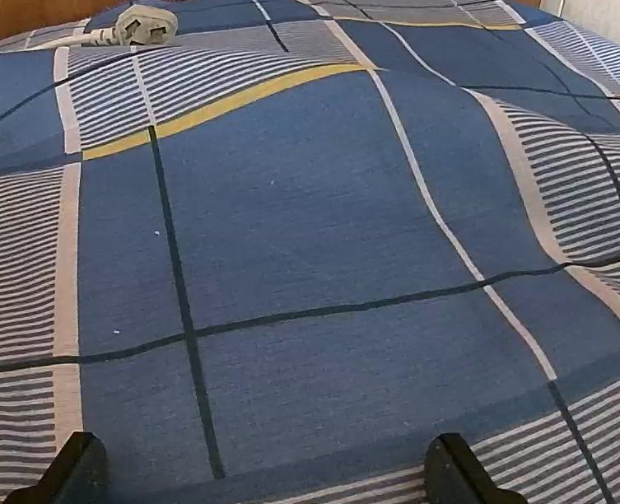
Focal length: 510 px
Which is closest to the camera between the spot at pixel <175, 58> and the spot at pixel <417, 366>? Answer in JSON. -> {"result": "spot at pixel <417, 366>"}
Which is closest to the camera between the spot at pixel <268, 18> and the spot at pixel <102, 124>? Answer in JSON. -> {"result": "spot at pixel <102, 124>"}
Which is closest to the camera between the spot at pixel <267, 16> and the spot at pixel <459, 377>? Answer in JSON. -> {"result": "spot at pixel <459, 377>"}
